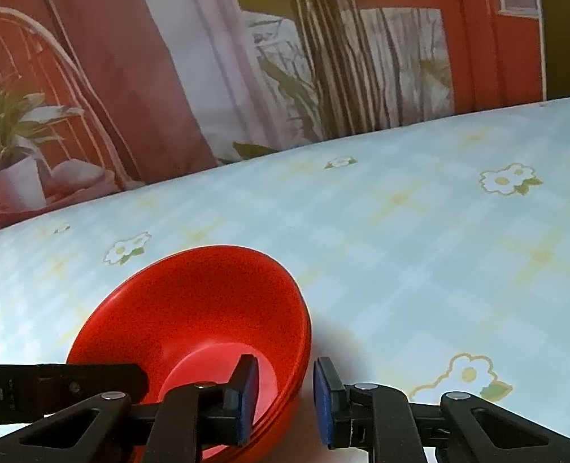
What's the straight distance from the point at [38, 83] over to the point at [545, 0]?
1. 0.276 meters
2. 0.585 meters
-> 2
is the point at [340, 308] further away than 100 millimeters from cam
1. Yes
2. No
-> 1
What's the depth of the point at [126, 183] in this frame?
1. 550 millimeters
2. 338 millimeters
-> 1
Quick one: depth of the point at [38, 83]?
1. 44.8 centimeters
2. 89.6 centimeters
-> 1
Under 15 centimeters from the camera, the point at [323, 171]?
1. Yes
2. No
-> 2
